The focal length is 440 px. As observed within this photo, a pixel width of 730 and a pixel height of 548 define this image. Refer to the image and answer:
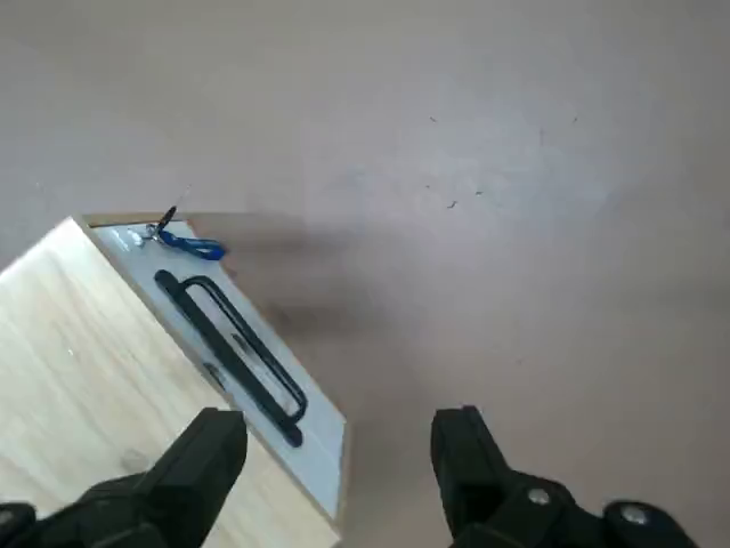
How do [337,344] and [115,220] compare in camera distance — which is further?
[337,344]

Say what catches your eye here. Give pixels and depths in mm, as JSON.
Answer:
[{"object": "long black bar handle", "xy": [234, 360], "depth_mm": 409}, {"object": "blue loop-shaped tag", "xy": [195, 246], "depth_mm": 489}, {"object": "small pale hook", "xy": [142, 236], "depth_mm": 406}]

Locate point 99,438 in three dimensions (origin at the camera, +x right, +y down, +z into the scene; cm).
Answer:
(-22.5, 13.4, 36.5)

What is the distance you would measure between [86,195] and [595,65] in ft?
2.065

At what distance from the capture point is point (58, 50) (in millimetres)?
511

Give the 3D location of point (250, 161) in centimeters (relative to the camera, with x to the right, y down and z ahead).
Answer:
(-14.2, -14.1, 53.1)

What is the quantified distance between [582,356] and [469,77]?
37.5 centimetres

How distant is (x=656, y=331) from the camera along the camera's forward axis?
22.04 inches

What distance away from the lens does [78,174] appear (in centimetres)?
53.4

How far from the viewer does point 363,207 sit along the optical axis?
0.538m

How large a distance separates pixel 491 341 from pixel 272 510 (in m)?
0.327

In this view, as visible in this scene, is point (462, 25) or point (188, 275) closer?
point (188, 275)

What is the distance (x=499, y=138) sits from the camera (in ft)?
1.716

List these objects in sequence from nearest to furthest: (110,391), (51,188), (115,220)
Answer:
(110,391), (115,220), (51,188)

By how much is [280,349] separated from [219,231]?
0.164m

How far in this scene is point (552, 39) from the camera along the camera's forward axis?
0.504 m

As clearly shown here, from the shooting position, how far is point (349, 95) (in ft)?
1.696

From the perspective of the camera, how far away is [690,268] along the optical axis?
0.546m
